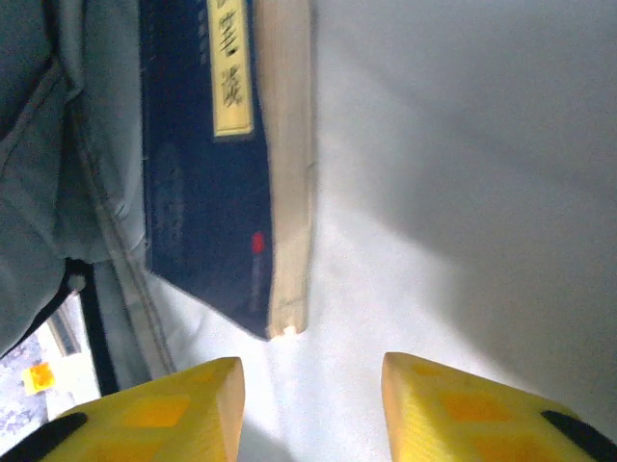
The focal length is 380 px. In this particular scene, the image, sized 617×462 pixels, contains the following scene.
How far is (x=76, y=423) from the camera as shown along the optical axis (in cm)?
6.2

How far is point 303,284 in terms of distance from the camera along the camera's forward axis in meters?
0.142

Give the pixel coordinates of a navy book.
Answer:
(197, 183)

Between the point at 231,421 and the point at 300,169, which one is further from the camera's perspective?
the point at 300,169

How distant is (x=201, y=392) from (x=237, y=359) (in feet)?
0.055

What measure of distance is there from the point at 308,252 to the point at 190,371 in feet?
0.223

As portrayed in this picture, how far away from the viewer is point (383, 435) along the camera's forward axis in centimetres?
12.7

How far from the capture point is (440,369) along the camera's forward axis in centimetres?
8.0

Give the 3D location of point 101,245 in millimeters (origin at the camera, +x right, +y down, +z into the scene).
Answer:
(-146, 11, 261)

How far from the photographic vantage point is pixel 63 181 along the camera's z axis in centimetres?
27.2

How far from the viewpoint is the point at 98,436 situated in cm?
5.9

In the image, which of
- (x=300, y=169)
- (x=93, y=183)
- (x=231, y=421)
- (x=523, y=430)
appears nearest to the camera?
(x=523, y=430)

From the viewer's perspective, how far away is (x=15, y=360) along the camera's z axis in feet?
1.861

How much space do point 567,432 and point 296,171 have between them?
0.333ft

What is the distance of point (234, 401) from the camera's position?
0.275 feet

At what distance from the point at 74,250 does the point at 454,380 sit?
264 millimetres

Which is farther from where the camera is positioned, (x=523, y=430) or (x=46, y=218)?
(x=46, y=218)

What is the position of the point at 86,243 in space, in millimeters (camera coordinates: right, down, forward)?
(-157, 9, 261)
